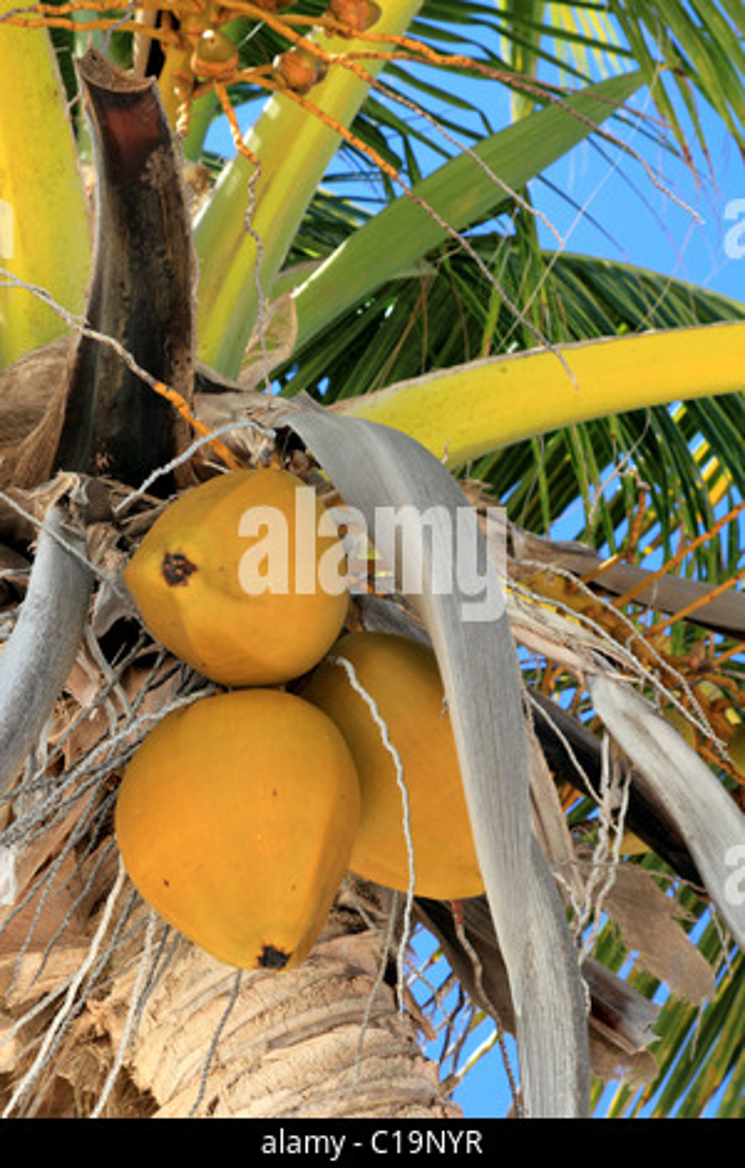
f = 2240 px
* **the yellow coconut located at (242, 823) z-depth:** 176.0 centimetres
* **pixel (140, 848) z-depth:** 181.6 centimetres
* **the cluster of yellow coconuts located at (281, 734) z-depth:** 178.5 centimetres
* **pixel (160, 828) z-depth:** 179.5 centimetres
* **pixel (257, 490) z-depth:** 186.4 centimetres
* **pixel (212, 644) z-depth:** 183.1 centimetres
